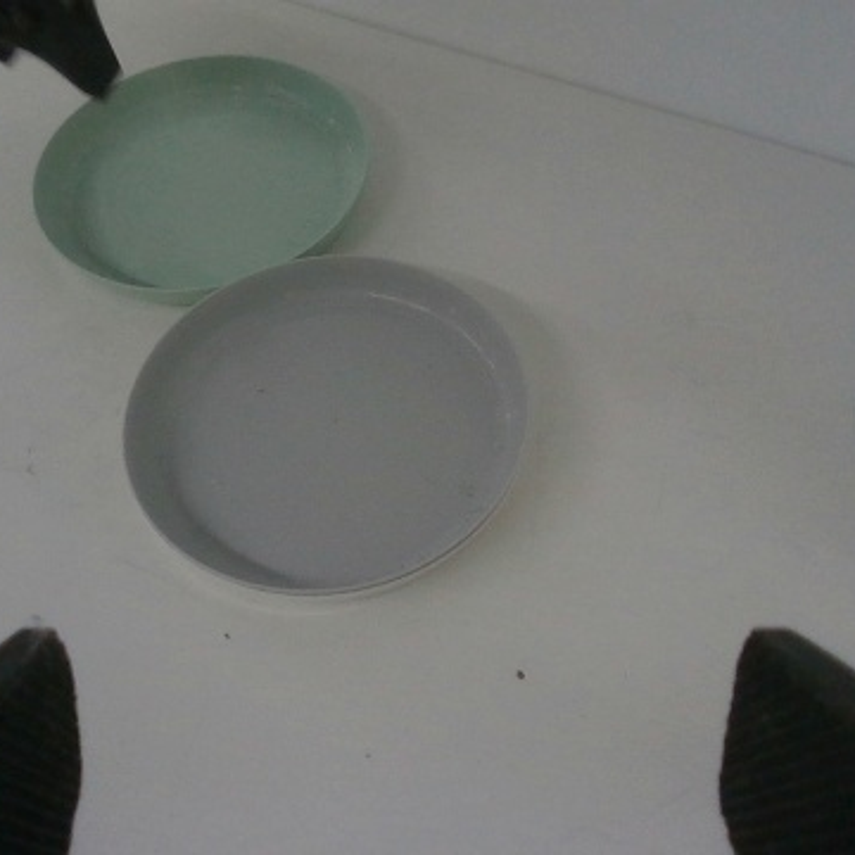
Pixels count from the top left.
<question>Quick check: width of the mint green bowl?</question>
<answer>The mint green bowl: about 18.2 centimetres.</answer>
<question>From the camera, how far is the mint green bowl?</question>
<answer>Roughly 60.2 centimetres from the viewpoint.</answer>
